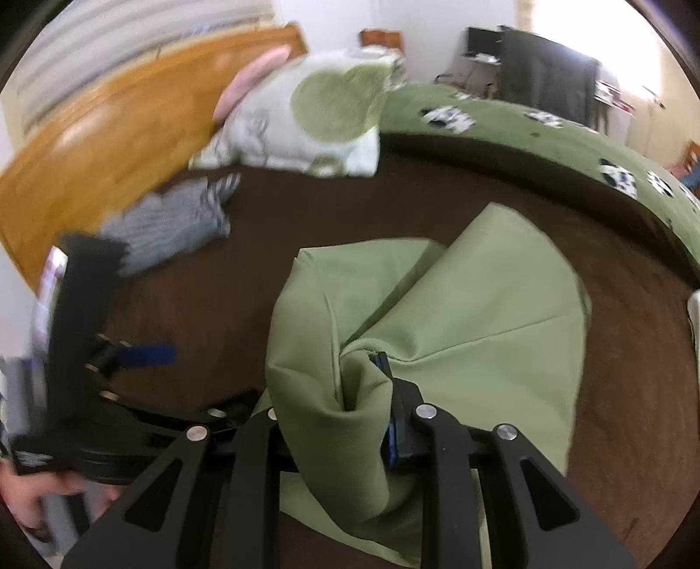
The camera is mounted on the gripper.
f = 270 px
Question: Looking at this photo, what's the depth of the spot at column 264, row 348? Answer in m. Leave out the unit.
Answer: 0.30

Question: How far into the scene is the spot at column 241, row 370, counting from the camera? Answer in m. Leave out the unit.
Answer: 0.28

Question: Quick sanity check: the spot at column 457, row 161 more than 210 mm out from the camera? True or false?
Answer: True.

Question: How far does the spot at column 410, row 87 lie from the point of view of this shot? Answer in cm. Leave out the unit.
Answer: 58

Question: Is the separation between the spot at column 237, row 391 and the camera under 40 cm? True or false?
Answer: True.

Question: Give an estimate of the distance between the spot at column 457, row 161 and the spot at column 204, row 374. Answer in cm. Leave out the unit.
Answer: 60

